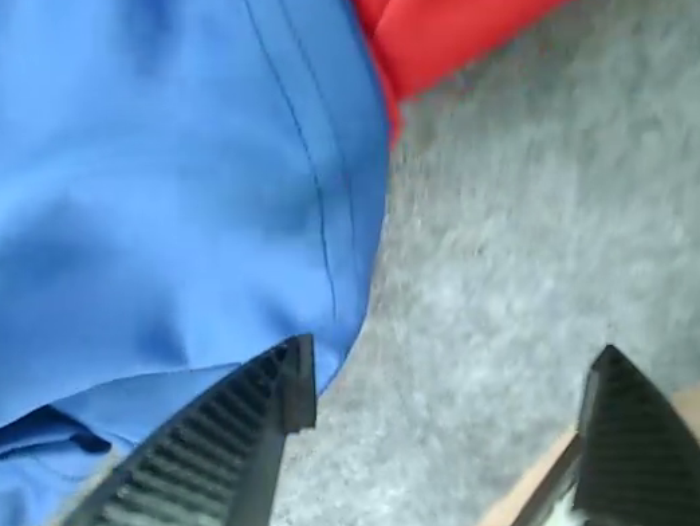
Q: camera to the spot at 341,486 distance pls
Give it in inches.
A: 7.8 in or so.
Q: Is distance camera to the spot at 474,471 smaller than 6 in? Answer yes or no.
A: No
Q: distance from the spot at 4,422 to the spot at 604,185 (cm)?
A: Roughly 15.5 cm.
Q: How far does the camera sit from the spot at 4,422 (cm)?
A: Roughly 13.4 cm.
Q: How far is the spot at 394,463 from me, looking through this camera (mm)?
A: 193 mm from the camera.
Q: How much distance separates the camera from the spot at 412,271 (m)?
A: I'd estimate 0.165 m.
